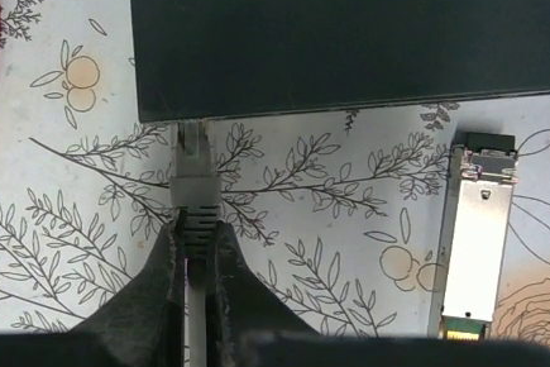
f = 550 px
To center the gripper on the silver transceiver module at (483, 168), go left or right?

Right

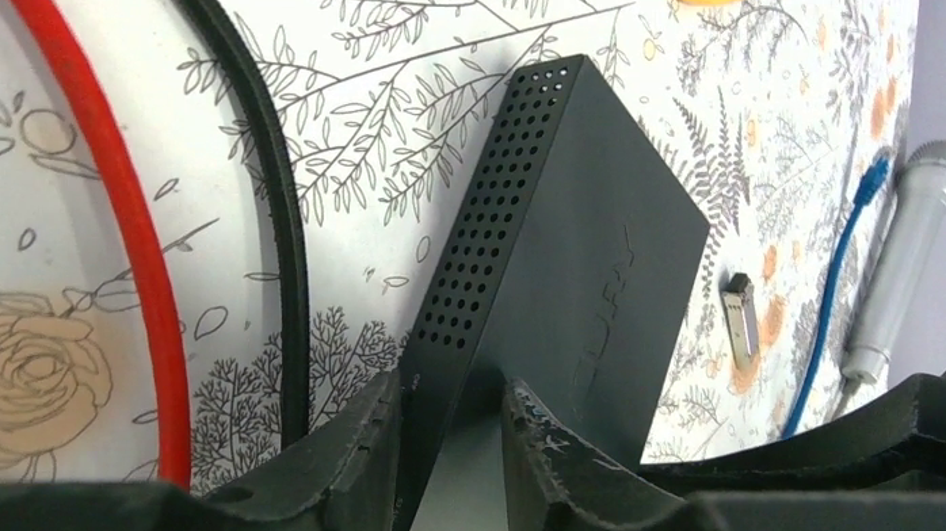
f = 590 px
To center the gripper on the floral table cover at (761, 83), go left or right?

Right

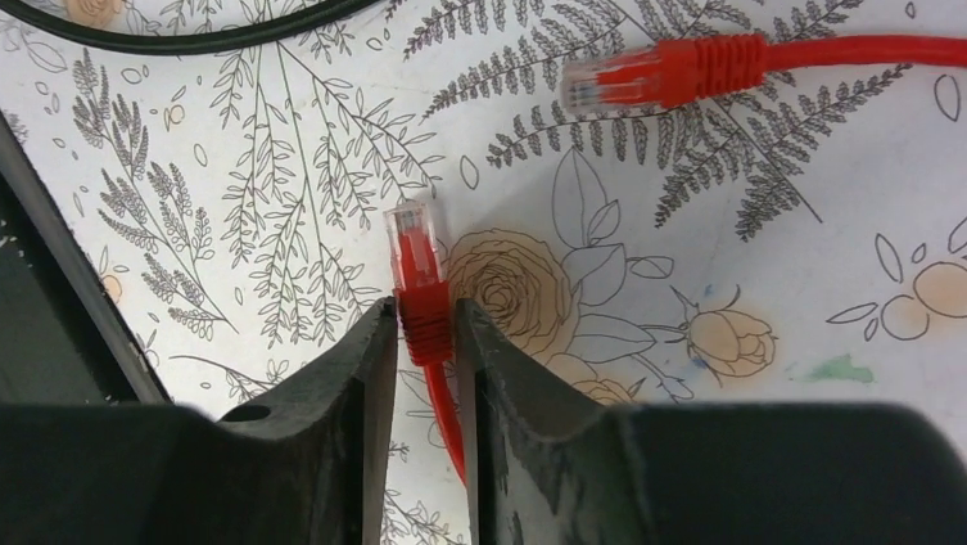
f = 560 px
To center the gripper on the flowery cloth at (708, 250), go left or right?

Right

